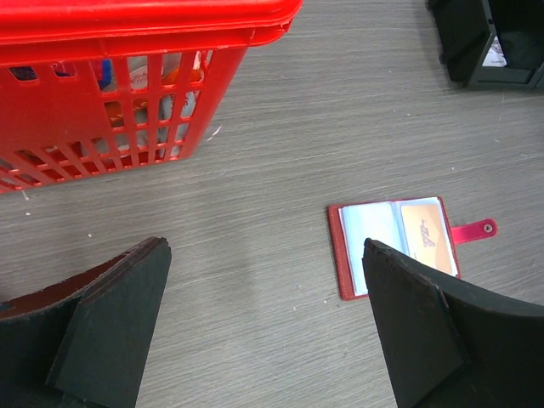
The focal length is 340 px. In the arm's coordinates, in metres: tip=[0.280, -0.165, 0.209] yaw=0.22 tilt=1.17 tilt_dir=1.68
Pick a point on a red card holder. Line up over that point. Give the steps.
Red card holder: pixel (480, 229)
Spot straight below the gripper: (218, 276)
Offset right in the image ≈ 0.301 m
Offset up in the image ≈ 0.055 m
Image right, in the arm's axes = (cos(yaw), sin(yaw)) = (cos(0.22), sin(0.22)) = (0.976, 0.218)
Image up, in the arm's axes = (-sin(yaw), cos(yaw)) = (-0.218, 0.976)
Move = offset right * image right + offset up * image up = 0.301 * (0.976, 0.218) + 0.055 * (-0.218, 0.976) = (0.282, 0.119) m
New position = tip + move = (0.280, -0.165) + (0.282, 0.119) = (0.562, -0.046) m
Length of the move = sqrt(0.282^2 + 0.119^2) = 0.306 m
Lined up to begin with (within 0.02 m)? 0.306 >= 0.02, so no
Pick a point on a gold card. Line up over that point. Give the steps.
Gold card: pixel (422, 220)
Spot straight below the gripper: (218, 276)
Offset right in the image ≈ 0.235 m
Offset up in the image ≈ 0.066 m
Image right, in the arm's axes = (cos(yaw), sin(yaw)) = (cos(0.22), sin(0.22)) = (0.976, 0.218)
Image up, in the arm's axes = (-sin(yaw), cos(yaw)) = (-0.218, 0.976)
Move = offset right * image right + offset up * image up = 0.235 * (0.976, 0.218) + 0.066 * (-0.218, 0.976) = (0.215, 0.116) m
New position = tip + move = (0.280, -0.165) + (0.215, 0.116) = (0.495, -0.049) m
Length of the move = sqrt(0.215^2 + 0.116^2) = 0.244 m
Lined up to begin with (within 0.02 m)? 0.244 >= 0.02, so no
